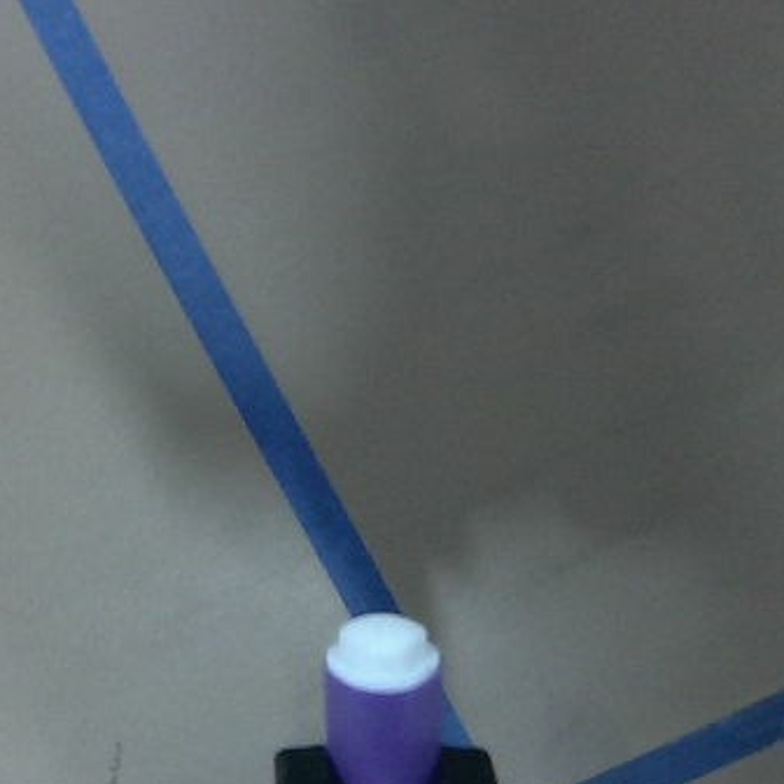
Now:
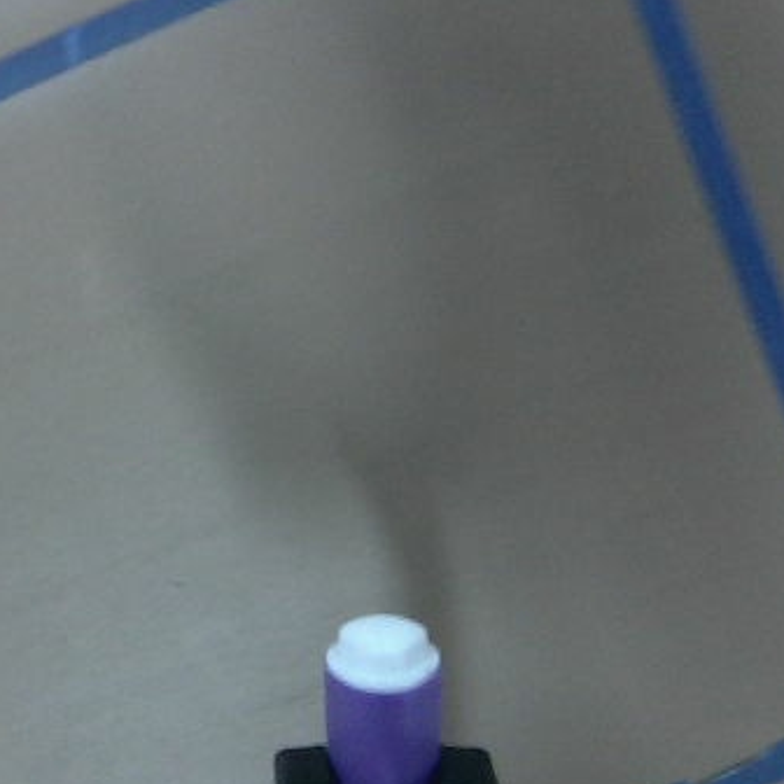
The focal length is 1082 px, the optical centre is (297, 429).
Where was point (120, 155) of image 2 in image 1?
out of view
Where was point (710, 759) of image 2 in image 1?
out of view
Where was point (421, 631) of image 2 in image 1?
moved
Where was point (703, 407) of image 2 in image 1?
out of view
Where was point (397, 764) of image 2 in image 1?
on the gripper
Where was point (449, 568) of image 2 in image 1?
out of view
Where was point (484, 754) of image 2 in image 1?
on the gripper
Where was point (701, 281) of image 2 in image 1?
out of view
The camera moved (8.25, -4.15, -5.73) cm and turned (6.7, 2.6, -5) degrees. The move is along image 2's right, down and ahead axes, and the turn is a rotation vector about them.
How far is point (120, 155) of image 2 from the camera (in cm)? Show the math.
Same point in image 1: out of view, so can't triangulate
Depth ≈ 28.1 cm
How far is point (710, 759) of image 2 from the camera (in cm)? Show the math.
Same point in image 1: out of view, so can't triangulate
Depth ≈ 27.8 cm
